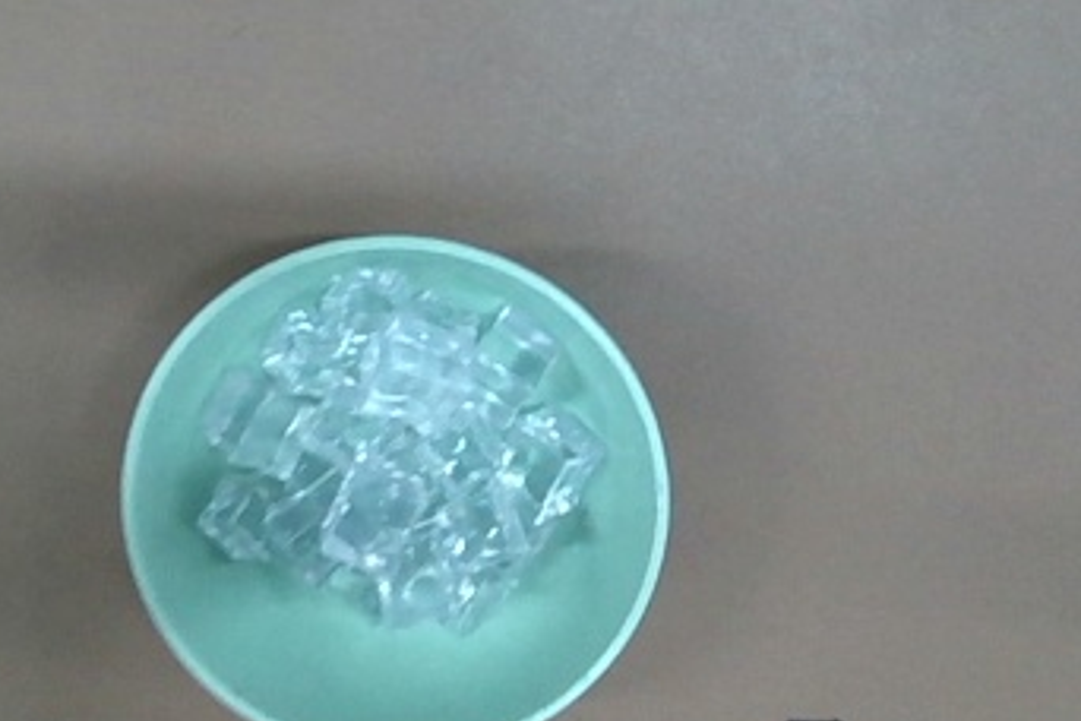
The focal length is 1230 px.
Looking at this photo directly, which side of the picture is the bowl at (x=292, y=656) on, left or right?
left
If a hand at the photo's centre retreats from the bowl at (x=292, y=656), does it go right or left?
right
